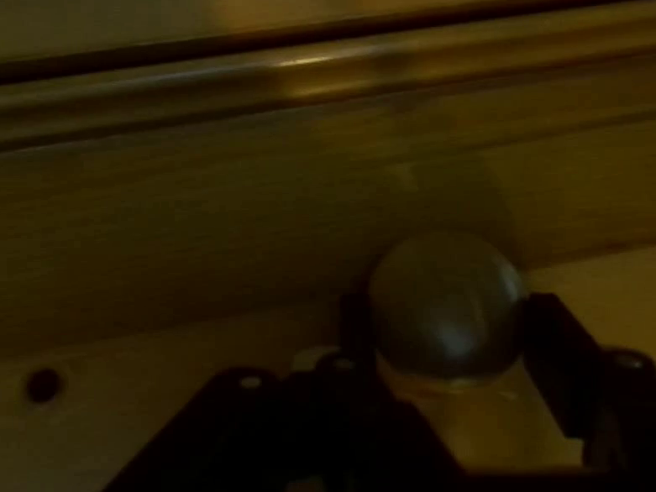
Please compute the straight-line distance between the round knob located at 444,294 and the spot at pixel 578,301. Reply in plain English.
Measured point to point, the round knob located at 444,294 and the spot at pixel 578,301 are 5.3 cm apart.
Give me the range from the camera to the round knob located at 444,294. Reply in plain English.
The round knob located at 444,294 has a depth from the camera of 16.9 cm.
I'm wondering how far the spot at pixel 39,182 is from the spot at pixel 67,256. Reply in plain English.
The distance of the spot at pixel 67,256 from the spot at pixel 39,182 is about 2.5 cm.
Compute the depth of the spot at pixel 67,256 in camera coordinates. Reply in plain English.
The picture puts the spot at pixel 67,256 at a depth of 18.0 cm.
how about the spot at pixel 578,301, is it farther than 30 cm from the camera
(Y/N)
N
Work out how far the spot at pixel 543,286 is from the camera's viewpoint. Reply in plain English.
The depth of the spot at pixel 543,286 is 19.5 cm.
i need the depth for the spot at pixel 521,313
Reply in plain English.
The estimated depth of the spot at pixel 521,313 from the camera is 17.3 cm.
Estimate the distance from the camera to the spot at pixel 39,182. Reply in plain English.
In camera coordinates, the spot at pixel 39,182 has a depth of 18.5 cm.
